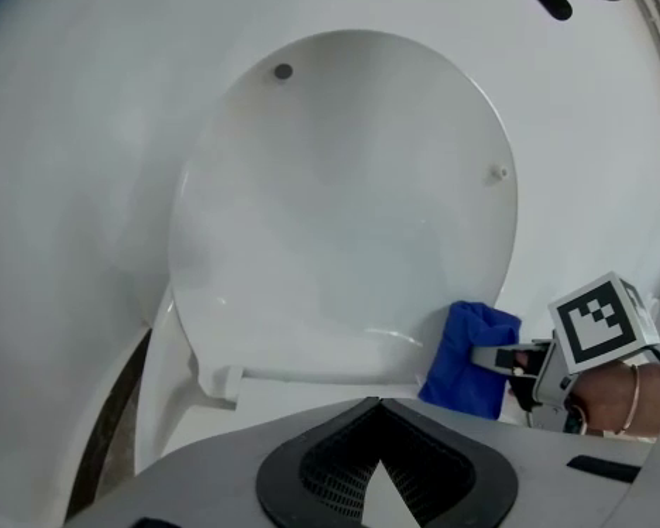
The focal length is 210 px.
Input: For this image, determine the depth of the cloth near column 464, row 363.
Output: 20.9 cm.
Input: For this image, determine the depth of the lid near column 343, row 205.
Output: 22.3 cm.
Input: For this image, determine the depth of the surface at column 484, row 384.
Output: 18.2 cm.
